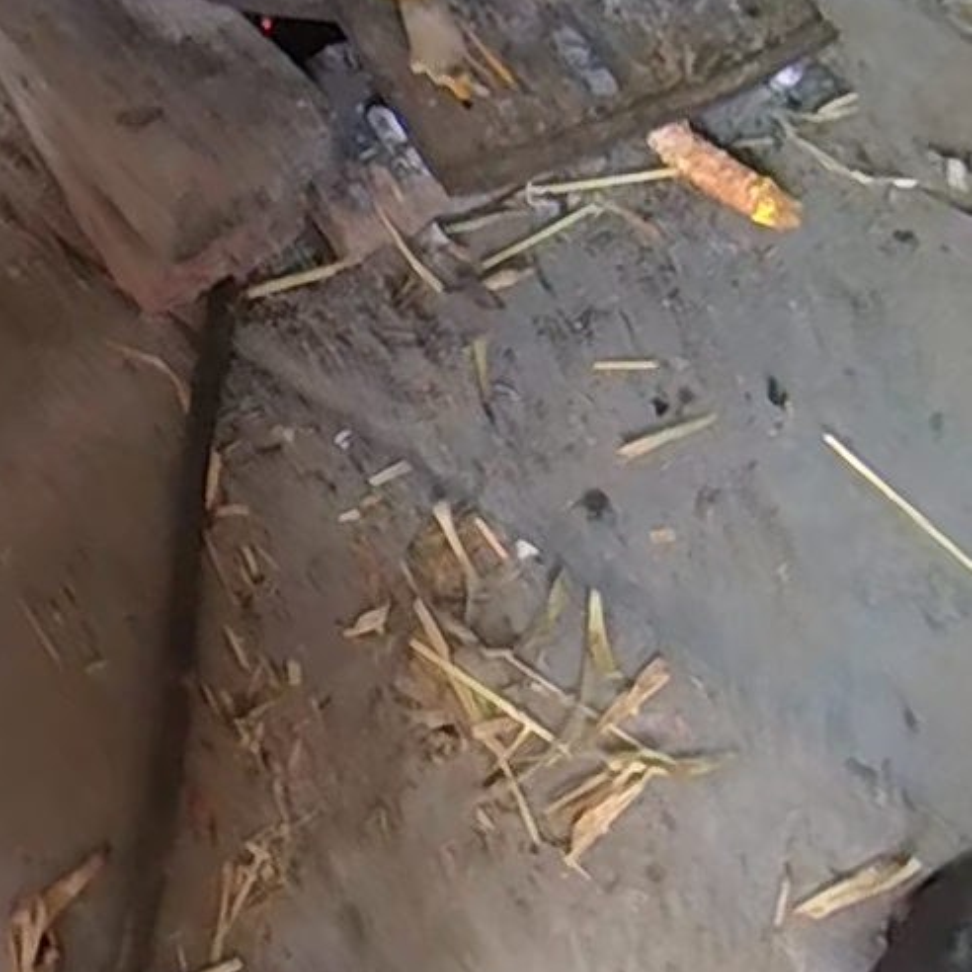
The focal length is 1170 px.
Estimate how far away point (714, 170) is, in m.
0.70
